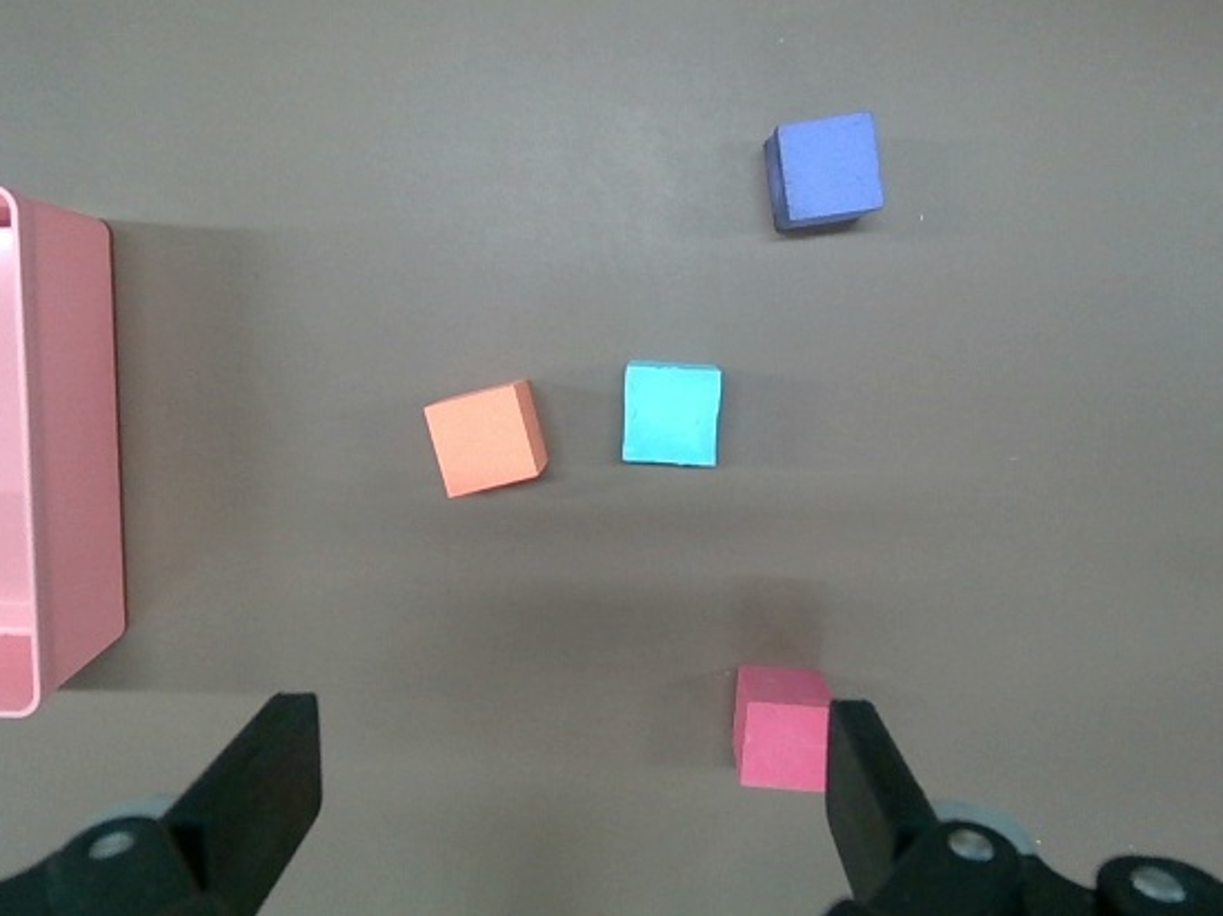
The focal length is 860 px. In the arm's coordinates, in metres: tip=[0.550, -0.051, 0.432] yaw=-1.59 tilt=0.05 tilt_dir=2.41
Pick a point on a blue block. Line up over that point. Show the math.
Blue block: pixel (672, 399)
Going straight down, the gripper lands at: (634, 416)
Error right in the picture ≈ 0.024 m
Error up in the picture ≈ 0.011 m
Picture right, in the arm's axes = (cos(yaw), sin(yaw)) = (cos(-1.59), sin(-1.59)) = (-0.019, -1.000)
Picture up, in the arm's axes = (-sin(yaw), cos(yaw)) = (1.000, -0.019)
Move = error right × picture right + error up × picture up = 0.024 × (-0.019, -1.000) + 0.011 × (1.000, -0.019) = (0.011, -0.024) m
New position = tip + move = (0.550, -0.051) + (0.011, -0.024) = (0.561, -0.075) m
Distance to move = √(0.011² + (-0.024)²) = 0.026 m
Lined up already (within 0.02 m)? 0.026 ≥ 0.02, so no
